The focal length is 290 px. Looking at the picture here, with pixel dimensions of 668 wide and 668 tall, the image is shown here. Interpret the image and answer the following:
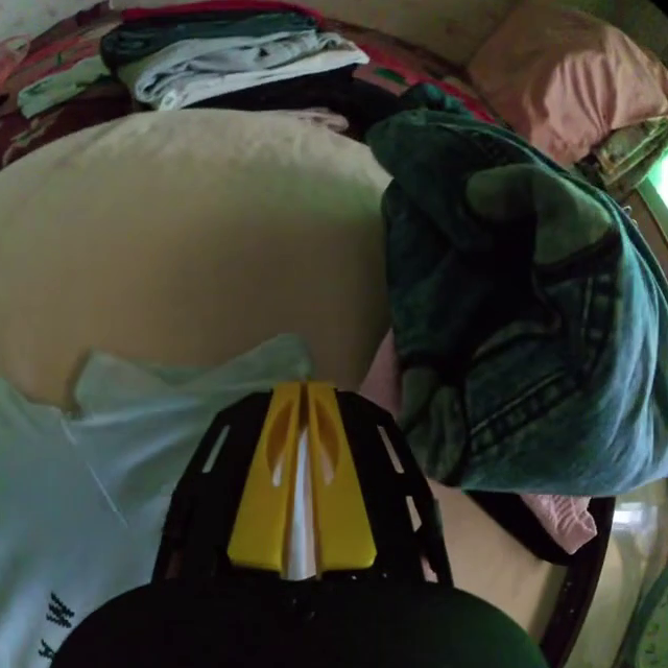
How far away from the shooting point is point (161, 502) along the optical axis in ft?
0.429

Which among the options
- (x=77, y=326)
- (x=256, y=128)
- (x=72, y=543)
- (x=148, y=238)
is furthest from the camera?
(x=256, y=128)

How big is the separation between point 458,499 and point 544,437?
143 mm

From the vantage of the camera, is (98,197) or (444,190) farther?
(98,197)

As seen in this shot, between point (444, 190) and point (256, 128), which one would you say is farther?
point (256, 128)

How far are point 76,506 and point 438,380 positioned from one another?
0.736ft

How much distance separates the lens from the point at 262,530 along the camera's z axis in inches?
2.17

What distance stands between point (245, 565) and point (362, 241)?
259mm

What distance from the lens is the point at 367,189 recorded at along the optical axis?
0.299 metres

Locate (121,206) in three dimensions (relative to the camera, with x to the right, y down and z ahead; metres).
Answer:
(-0.189, -0.128, 0.214)

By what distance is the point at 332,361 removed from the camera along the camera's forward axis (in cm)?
21.0

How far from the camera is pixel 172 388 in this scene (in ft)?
0.543

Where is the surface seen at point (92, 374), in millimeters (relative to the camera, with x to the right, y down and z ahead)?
(-162, 21, 152)

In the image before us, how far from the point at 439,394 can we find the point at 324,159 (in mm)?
286

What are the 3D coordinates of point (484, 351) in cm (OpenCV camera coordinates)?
(6.8, 0.6, 12.4)

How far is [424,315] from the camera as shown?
0.158 meters

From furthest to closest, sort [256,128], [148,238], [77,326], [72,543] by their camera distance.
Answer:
1. [256,128]
2. [148,238]
3. [77,326]
4. [72,543]

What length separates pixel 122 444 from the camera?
0.461 feet

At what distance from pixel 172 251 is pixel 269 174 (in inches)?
5.07

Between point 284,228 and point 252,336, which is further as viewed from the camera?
point 284,228

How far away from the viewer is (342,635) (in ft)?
0.105

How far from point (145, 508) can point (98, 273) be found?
0.596 ft

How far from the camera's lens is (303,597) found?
3.8 centimetres
